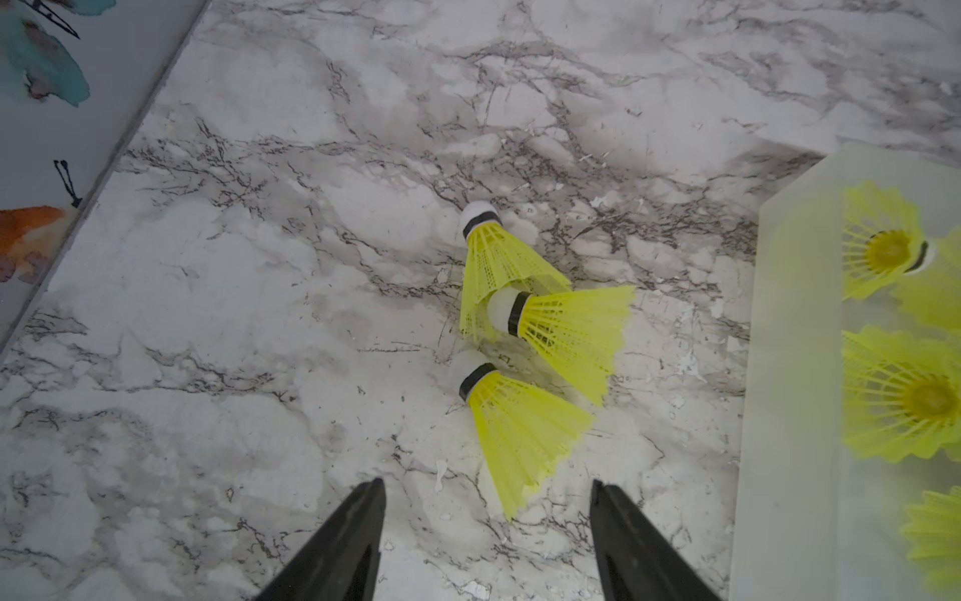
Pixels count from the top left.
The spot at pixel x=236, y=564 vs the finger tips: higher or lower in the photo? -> In the photo, the spot at pixel x=236, y=564 appears lower than the finger tips.
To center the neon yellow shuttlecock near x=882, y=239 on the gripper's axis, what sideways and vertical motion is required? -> Slide 213 mm right and 37 mm up.
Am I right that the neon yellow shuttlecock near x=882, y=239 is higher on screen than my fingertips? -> Yes.
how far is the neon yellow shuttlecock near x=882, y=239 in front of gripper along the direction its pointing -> 113 mm from the fingertips.
